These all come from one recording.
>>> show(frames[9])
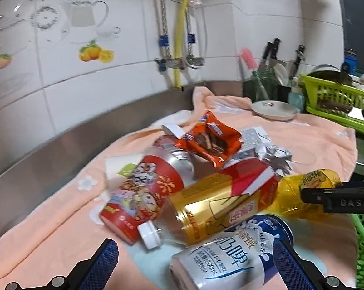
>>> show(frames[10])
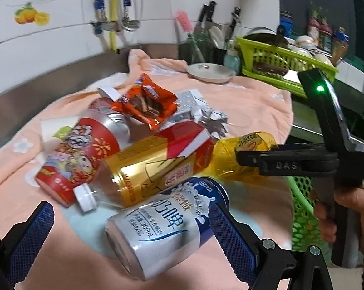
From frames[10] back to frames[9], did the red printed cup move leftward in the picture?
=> No
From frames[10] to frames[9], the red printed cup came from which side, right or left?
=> Left
